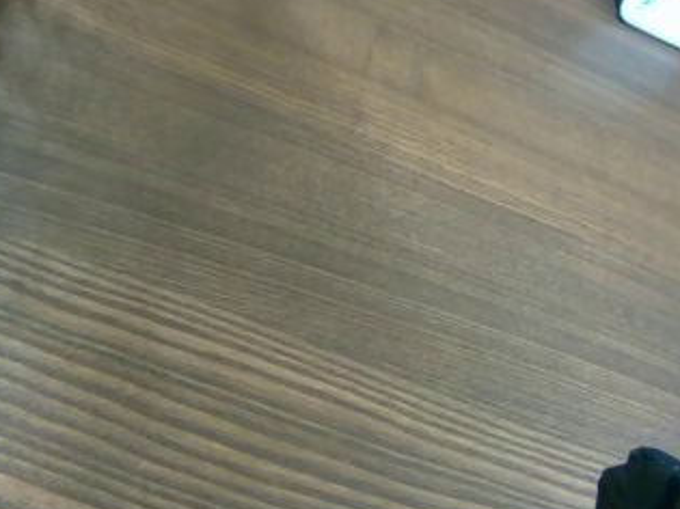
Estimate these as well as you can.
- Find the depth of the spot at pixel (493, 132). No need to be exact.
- 43 centimeters.
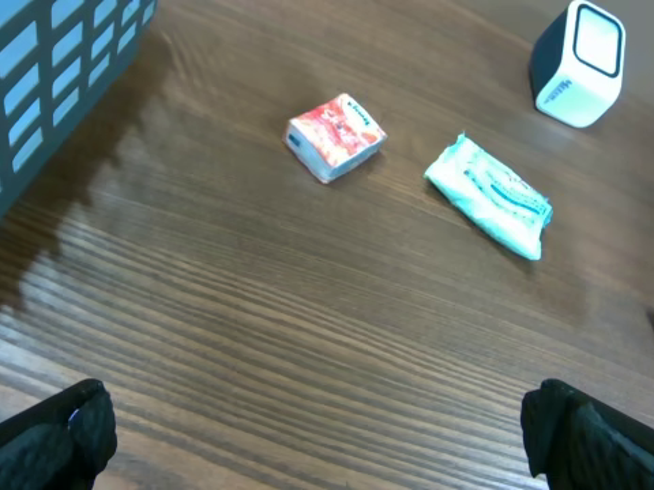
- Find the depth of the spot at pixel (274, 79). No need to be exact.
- 40 centimeters.
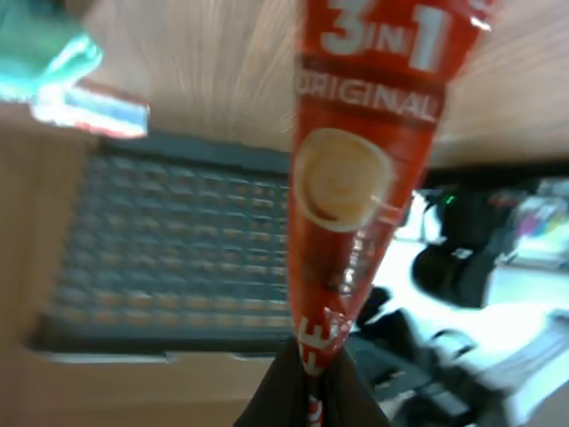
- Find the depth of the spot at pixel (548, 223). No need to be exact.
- 40 centimeters.
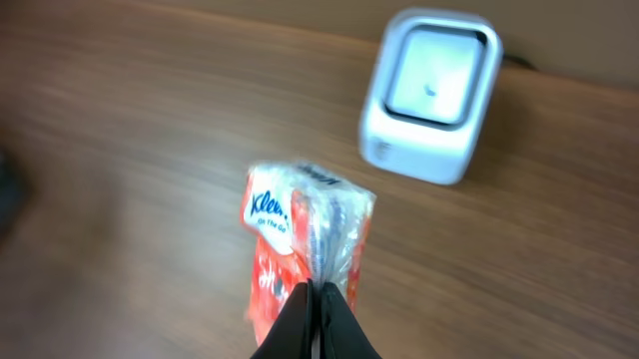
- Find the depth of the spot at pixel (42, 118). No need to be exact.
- 46 centimeters.
